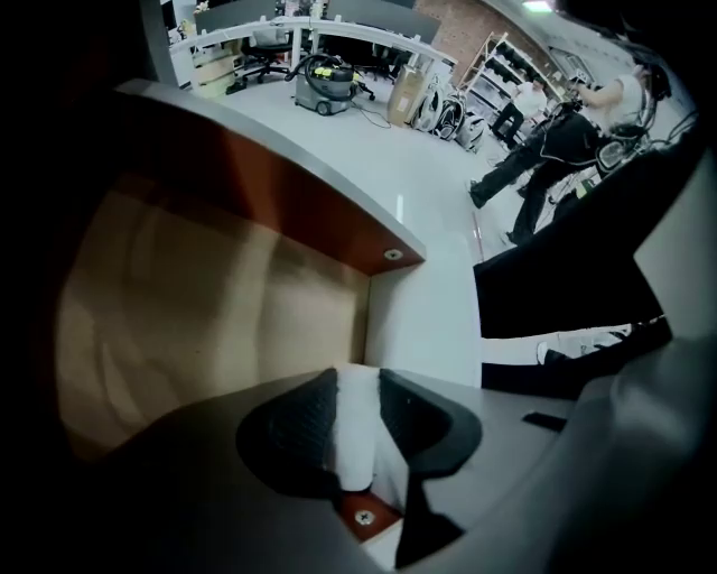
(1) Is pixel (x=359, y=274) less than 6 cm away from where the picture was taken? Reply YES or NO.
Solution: NO
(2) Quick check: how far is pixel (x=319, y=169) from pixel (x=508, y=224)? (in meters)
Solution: about 1.884 m
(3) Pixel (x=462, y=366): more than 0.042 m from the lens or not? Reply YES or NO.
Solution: YES
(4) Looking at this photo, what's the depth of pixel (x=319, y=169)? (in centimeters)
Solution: about 6.6 cm
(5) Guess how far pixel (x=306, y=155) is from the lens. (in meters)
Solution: about 0.062 m
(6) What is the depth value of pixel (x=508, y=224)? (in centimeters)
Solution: about 121.4 cm
